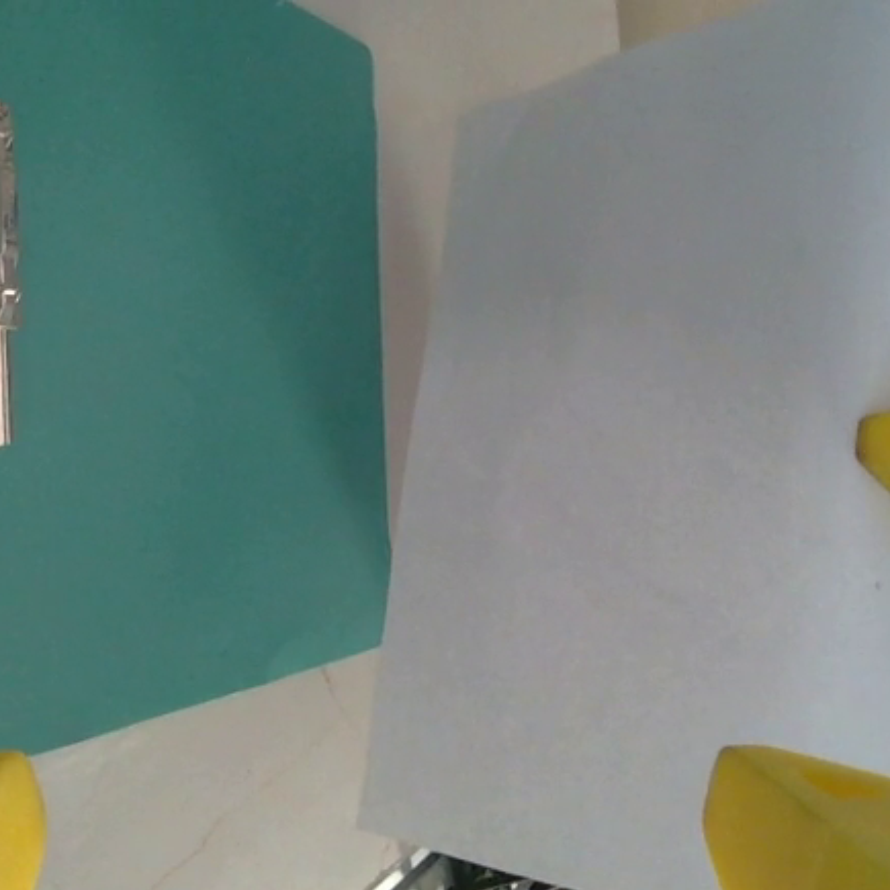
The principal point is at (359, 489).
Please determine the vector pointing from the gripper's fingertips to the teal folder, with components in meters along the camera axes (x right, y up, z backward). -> (-0.076, 0.012, -0.223)
